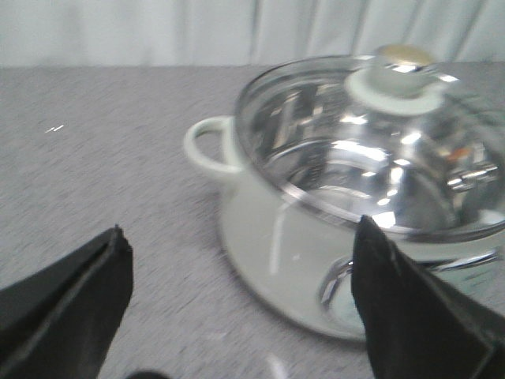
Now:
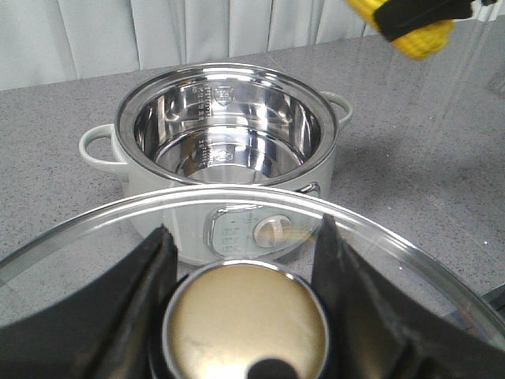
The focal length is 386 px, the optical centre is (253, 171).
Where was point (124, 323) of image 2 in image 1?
on the gripper
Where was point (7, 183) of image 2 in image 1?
[97, 165]
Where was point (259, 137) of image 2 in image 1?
[395, 167]
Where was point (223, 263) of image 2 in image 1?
moved
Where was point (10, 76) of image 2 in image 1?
[122, 52]
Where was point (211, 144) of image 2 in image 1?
[330, 160]
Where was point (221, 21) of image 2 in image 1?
[353, 21]
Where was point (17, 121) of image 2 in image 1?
[120, 99]
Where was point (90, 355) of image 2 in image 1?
on the gripper
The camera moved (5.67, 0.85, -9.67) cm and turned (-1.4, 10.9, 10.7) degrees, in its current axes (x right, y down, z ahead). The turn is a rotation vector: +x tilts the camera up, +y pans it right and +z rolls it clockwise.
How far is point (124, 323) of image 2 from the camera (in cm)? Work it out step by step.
In image 1: it moves with the camera, so can't triangulate
Depth by eye: about 7.8 cm
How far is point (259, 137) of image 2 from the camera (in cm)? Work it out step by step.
In image 1: (395, 167)
Lens distortion: small
Without the rotation = (395, 167) rotated by (1.4, -10.9, -10.7) degrees = (313, 140)
Disparity in x = 313 - 259 = 54 px
Pixels from centre = 313 - 253 = 60 px
Depth = (focal length * move right - pixels from centre * move ahead) / disparity = (386 * 5.67 - 60 * (-9.67)) / 54 = (2188.62 - (-580.2)) / 54 = 2768.82 / 54 = 51.3 cm
